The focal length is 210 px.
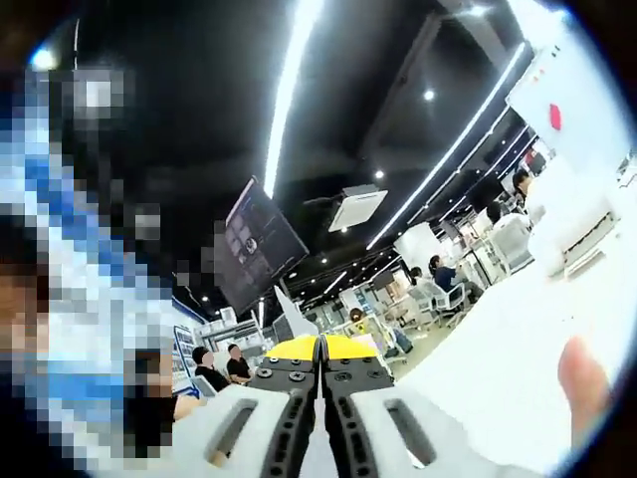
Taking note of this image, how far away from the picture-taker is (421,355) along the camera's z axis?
2325 millimetres

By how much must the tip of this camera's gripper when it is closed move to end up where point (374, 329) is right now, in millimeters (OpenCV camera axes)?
(662, 1013, 2224)

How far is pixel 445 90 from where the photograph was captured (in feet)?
7.038

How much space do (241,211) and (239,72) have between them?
1.521m

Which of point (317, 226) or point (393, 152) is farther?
point (317, 226)

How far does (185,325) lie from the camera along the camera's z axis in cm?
335.5

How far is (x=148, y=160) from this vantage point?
149.6cm

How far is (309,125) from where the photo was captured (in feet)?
6.992

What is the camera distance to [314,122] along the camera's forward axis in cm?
212.4

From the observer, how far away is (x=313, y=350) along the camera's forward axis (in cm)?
8.7

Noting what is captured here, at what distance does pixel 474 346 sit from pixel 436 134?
379.3 cm

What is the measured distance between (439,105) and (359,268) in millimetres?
4331

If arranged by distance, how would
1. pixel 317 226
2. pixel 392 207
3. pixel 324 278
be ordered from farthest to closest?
pixel 324 278 → pixel 392 207 → pixel 317 226

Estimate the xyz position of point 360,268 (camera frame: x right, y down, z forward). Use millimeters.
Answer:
(1097, 706, 5514)

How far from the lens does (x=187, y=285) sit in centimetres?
359.4

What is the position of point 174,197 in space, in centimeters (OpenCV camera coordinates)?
(-174.8, -53.4, 204.4)

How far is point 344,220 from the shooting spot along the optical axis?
367.3 cm

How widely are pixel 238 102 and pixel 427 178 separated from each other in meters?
3.885

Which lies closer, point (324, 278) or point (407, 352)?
point (407, 352)

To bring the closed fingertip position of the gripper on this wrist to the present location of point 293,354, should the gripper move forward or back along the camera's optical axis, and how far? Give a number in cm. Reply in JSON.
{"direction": "back", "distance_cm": 4.4}

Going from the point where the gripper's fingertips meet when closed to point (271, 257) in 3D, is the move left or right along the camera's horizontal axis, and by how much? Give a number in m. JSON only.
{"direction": "left", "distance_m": 0.190}

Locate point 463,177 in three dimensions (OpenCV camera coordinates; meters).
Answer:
(4.170, -1.869, 4.838)

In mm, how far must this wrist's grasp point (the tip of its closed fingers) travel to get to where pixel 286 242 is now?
600

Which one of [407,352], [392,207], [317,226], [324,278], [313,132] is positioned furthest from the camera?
[324,278]

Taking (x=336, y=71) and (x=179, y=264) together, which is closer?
(x=336, y=71)

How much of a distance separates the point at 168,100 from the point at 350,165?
255.4cm

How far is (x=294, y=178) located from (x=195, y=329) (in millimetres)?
3909
